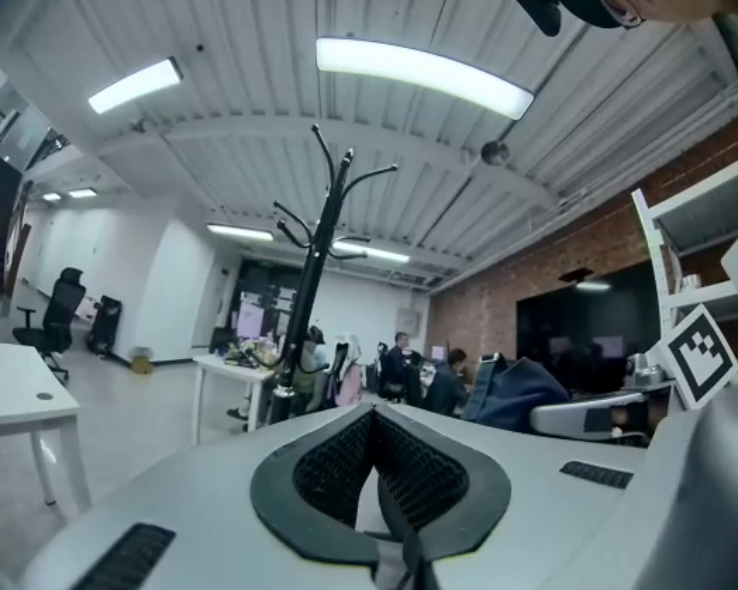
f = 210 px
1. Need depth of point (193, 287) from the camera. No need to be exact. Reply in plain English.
Its depth is about 3.4 meters.
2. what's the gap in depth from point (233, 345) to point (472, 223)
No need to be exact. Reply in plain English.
That's about 1.0 meters.
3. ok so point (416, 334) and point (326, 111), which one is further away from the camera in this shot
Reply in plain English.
It would be point (416, 334).
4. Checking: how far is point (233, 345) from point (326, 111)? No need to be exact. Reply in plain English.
They're about 2.2 meters apart.
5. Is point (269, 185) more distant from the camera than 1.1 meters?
Yes.
